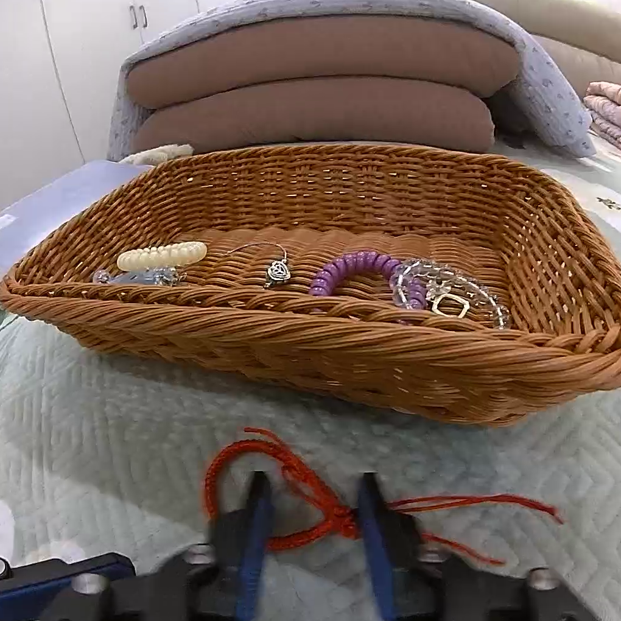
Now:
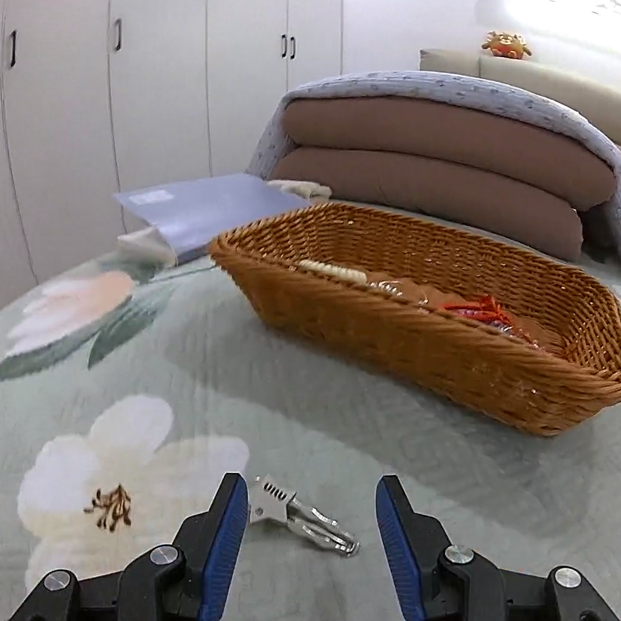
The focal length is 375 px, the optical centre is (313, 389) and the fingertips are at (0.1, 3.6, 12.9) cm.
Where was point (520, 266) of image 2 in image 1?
[417, 170]
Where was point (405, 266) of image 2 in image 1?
[267, 212]
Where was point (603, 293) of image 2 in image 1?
[542, 182]
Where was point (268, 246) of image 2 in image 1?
[81, 252]
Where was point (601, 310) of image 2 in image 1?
[545, 207]
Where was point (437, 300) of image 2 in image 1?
[312, 248]
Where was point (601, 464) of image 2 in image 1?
[590, 442]
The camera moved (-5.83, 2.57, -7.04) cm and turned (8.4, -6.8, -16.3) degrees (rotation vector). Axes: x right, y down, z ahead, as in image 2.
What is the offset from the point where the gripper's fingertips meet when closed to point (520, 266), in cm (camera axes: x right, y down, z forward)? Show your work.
Same point in image 1: (417, 170)
Lens distortion: too large to triangulate
Depth ≈ 27.4 cm
Right of the camera ≈ 17.8 cm
Down from the camera ≈ -10.6 cm
From the fingertips = (right, down, depth) - fingertips = (17.8, -10.6, 27.4) - (0.1, 3.6, 12.9) = (17.7, -14.2, 14.5) cm
Is that point where the fingertips would close? no
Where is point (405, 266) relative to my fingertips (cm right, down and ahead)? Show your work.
Same point in image 1: (267, 212)
Lens distortion: too large to triangulate
Depth ≈ 32.6 cm
Right of the camera ≈ 8.6 cm
Down from the camera ≈ -11.3 cm
From the fingertips = (right, down, depth) - fingertips = (8.6, -11.3, 32.6) - (0.1, 3.6, 12.9) = (8.5, -14.9, 19.7) cm
Is that point where the fingertips would close? no
